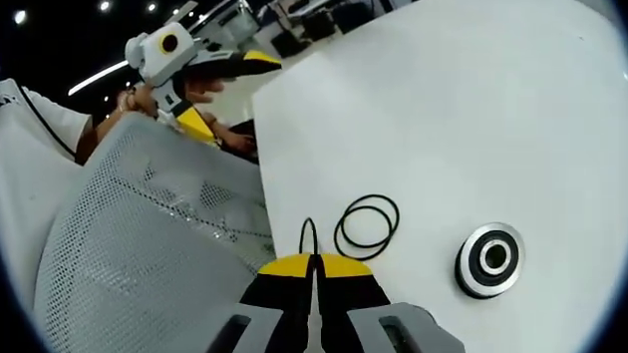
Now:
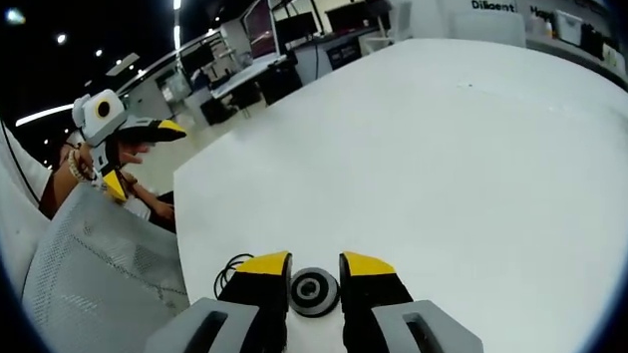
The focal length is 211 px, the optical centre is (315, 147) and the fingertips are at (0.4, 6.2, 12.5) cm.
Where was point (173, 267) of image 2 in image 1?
[255, 202]
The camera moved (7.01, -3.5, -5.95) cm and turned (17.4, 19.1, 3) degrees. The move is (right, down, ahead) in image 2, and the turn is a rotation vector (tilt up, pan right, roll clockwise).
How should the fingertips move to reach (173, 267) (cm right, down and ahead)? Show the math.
Same point in image 1: (255, 202)
Lens distortion: too large to triangulate
Depth ~ 21.6 cm
Right of the camera ~ -20.4 cm
Down from the camera ~ 17.2 cm
From the fingertips = (right, down, depth) - fingertips = (-20.4, 17.2, 21.6) - (0.4, 6.2, 12.5) = (-20.8, 11.0, 9.1) cm
Between the fingers? no
